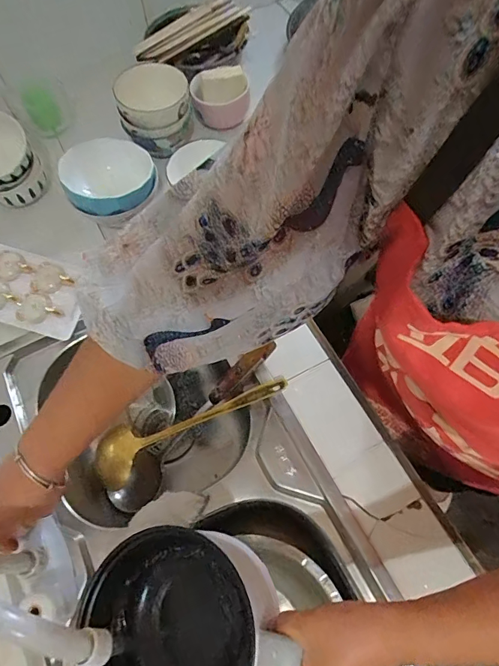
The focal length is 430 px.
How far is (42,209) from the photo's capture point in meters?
0.784

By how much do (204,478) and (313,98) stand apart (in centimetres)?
61.5

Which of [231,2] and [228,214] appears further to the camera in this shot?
[231,2]

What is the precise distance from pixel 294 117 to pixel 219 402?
0.449 meters

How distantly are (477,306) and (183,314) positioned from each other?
20.5 cm

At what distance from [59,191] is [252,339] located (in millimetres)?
563

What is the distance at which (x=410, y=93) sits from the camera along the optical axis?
21.1 centimetres

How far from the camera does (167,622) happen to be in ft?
1.452

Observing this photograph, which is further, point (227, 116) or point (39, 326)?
point (227, 116)

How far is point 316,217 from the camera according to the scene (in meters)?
0.281

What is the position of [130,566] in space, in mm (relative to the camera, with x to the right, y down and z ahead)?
(-128, 250, 458)

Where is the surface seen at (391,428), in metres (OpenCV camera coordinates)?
(0.232, 0.156, 0.700)

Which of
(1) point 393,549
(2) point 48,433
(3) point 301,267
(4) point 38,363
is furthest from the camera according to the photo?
(4) point 38,363

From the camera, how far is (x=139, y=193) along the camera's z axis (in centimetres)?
64.4

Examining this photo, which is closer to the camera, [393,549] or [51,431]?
[51,431]

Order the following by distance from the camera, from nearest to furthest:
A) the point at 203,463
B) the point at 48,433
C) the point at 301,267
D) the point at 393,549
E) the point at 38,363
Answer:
the point at 301,267, the point at 48,433, the point at 393,549, the point at 38,363, the point at 203,463

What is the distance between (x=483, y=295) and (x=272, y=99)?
0.563ft

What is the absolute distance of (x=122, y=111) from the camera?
2.273 ft

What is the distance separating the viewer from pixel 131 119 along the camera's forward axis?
70.8cm

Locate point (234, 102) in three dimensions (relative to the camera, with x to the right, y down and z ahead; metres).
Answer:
(-0.028, -0.416, 0.772)

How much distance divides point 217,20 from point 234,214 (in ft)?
2.529

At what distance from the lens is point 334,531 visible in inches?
20.71

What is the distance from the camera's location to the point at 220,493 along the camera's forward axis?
1.820 ft
